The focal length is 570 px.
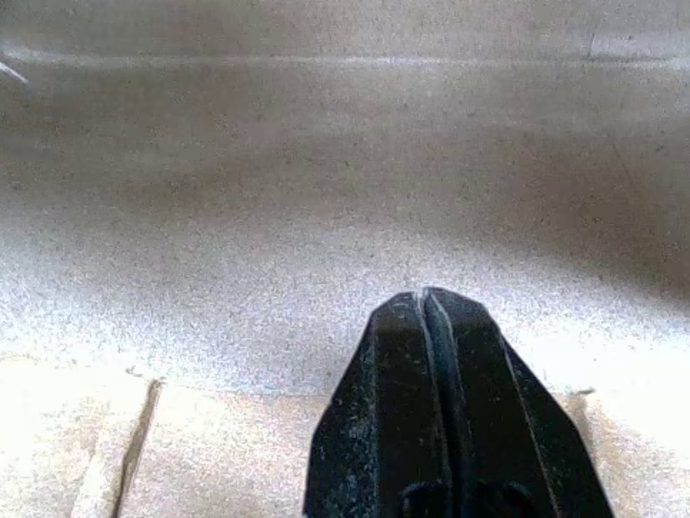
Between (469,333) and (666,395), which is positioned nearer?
(469,333)

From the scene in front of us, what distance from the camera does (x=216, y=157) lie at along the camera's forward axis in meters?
0.183

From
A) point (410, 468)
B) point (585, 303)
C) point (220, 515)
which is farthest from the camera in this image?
point (585, 303)

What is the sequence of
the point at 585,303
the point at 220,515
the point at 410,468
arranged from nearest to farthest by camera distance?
the point at 410,468, the point at 220,515, the point at 585,303

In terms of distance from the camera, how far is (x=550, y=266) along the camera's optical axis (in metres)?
0.154

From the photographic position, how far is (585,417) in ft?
0.379

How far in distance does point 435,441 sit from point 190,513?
6.3 centimetres

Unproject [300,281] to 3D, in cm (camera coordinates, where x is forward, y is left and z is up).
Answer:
(14.7, 1.1, -0.6)

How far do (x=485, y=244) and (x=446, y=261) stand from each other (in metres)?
0.014

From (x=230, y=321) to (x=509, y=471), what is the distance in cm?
9.1

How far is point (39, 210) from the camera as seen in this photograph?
17.4cm

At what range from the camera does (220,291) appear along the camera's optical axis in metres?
0.149

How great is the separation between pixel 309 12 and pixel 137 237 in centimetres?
10.1

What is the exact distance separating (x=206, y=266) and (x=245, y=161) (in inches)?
1.60

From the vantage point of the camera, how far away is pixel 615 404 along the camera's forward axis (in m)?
0.118

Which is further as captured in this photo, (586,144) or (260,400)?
(586,144)

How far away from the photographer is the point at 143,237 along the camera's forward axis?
170 millimetres

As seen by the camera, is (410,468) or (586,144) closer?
(410,468)

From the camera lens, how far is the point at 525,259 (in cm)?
15.4

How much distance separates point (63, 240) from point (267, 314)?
0.072 m

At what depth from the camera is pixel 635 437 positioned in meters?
0.112

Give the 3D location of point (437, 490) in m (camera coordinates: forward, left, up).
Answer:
(0.059, -0.010, -0.024)

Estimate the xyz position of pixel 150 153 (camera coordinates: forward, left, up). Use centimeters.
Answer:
(18.8, 6.4, 3.5)
